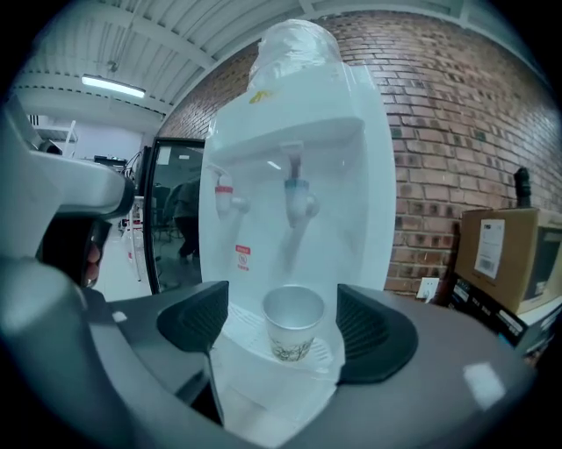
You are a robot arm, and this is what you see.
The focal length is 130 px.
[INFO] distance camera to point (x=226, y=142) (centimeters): 18
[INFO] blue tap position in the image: (x=299, y=197)
